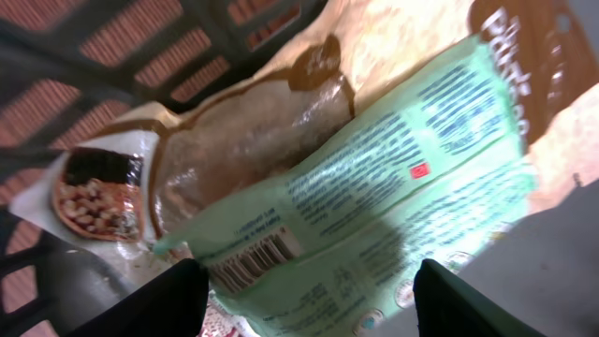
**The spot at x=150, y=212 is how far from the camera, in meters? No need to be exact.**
0.11 m

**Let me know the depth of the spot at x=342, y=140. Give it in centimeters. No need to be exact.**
9 cm

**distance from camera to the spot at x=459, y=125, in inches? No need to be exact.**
4 in

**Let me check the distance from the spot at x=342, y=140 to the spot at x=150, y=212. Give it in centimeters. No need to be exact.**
8 cm

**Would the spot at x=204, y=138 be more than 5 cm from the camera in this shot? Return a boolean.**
True

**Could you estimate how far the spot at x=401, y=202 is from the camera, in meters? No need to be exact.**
0.10 m

